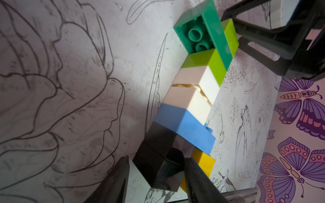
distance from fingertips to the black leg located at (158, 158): 1.1 cm
